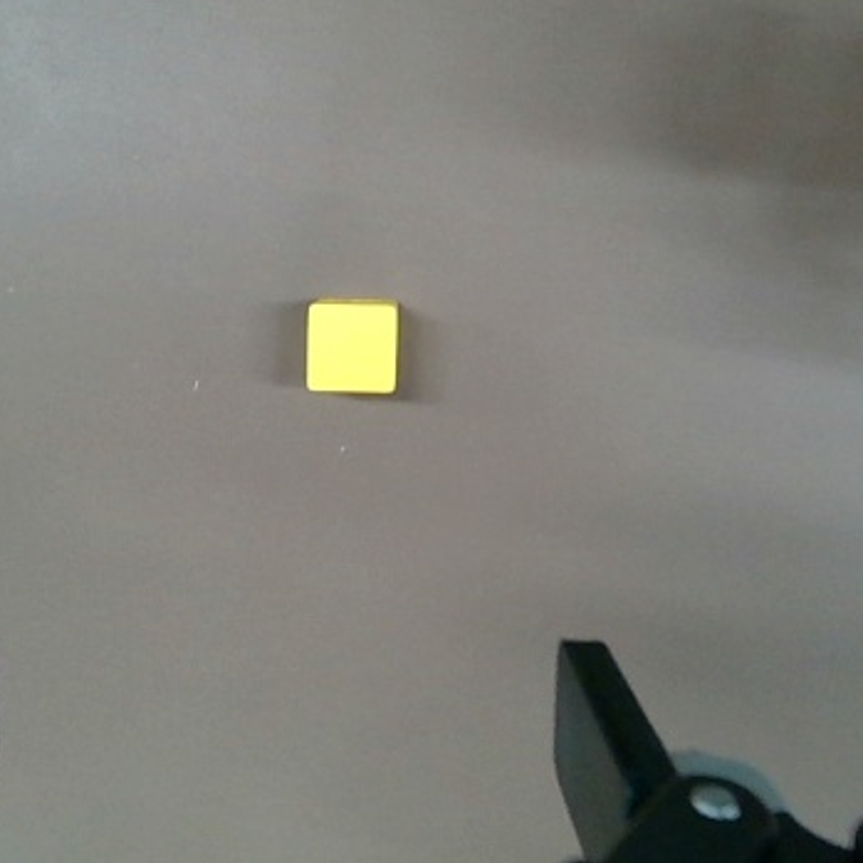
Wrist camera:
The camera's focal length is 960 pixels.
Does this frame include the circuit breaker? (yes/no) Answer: no
